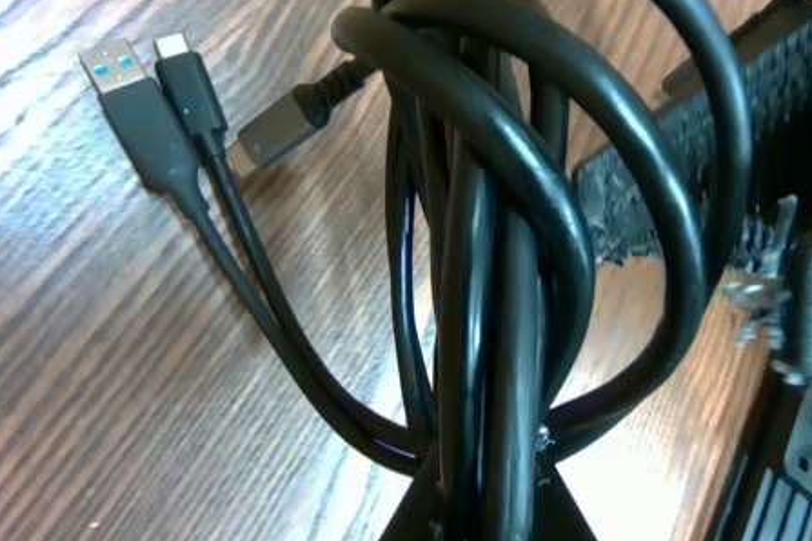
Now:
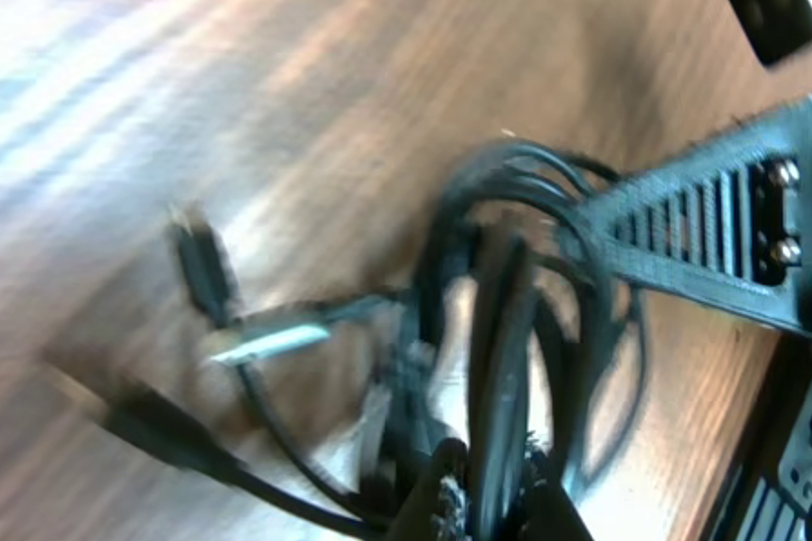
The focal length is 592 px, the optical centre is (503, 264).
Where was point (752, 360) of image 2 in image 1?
[753, 341]
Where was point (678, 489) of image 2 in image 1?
[678, 485]
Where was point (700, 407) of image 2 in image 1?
[695, 397]
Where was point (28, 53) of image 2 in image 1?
out of view
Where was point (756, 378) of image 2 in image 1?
[758, 360]
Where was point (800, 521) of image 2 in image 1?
out of view
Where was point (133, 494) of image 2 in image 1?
out of view
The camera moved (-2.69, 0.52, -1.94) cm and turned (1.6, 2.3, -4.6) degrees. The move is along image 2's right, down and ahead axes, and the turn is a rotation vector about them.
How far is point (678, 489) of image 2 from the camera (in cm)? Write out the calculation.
In image 1: (678, 485)
Lens distortion: small
Corrected for the turn = (678, 485) rotated by (-1.6, -2.3, 4.6) degrees = (635, 514)
Disparity in x = 635 - 678 = -43 px
Pixels from centre = 635 - 503 = 132 px
Depth = (focal length * move right - pixels from centre * move ahead) / disparity = (592 * (-2.69) - 132 * (-1.94)) / (-43) = (-1592.48 - (-256.08)) / (-43) = -1336.4 / (-43) = 31.1 cm
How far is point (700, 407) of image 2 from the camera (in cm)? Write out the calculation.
In image 1: (695, 397)
Lens distortion: small
Corrected for the turn = (695, 397) rotated by (-1.6, -2.3, 4.6) degrees = (658, 427)
Disparity in x = 658 - 700 = -42 px
Pixels from centre = 658 - 503 = 155 px
Depth = (focal length * move right - pixels from centre * move ahead) / disparity = (592 * (-2.69) - 155 * (-1.94)) / (-42) = (-1592.48 - (-300.7)) / (-42) = -1291.78 / (-42) = 30.8 cm
